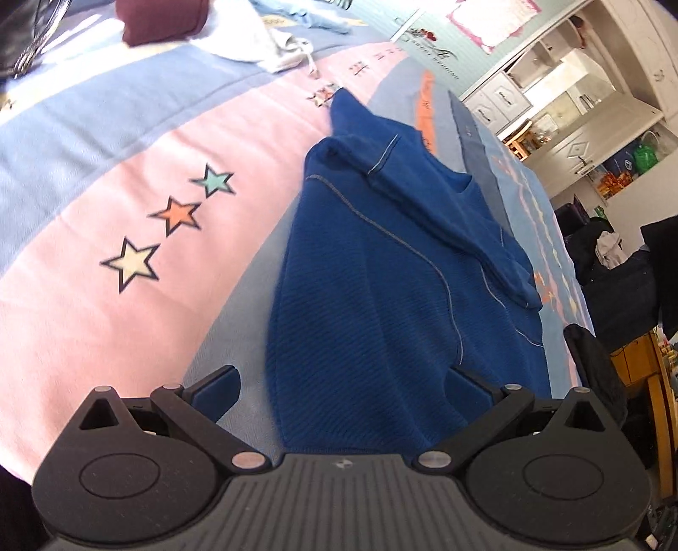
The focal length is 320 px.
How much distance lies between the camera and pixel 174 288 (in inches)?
6.33

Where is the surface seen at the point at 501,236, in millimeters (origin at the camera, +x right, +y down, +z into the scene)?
(269, -96, 484)

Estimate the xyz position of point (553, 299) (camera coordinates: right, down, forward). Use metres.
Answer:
(0.473, 0.015, 0.601)

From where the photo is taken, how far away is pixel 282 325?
0.606ft

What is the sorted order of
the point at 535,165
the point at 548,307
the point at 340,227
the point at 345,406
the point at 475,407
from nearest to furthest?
1. the point at 475,407
2. the point at 345,406
3. the point at 340,227
4. the point at 548,307
5. the point at 535,165

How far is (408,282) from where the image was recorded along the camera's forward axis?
27.2 centimetres

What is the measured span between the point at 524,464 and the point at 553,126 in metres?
5.843

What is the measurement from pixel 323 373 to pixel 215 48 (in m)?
0.402

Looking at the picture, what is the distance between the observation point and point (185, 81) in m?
0.240

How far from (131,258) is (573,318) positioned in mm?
900

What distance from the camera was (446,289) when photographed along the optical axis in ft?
1.025

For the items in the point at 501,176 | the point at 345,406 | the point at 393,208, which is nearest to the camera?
the point at 345,406

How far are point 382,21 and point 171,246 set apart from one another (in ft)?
8.047

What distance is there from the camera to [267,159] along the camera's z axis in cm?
25.5

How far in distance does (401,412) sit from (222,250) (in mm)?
157

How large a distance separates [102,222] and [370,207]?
0.227 metres

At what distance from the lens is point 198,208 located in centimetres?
19.3

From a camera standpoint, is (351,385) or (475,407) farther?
(351,385)

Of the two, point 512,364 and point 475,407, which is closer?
point 475,407

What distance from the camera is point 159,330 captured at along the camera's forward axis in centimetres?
14.6

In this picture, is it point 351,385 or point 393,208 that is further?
point 393,208

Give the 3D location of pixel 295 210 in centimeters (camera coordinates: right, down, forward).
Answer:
(-3.7, -6.6, 24.5)

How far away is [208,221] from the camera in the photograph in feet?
0.635
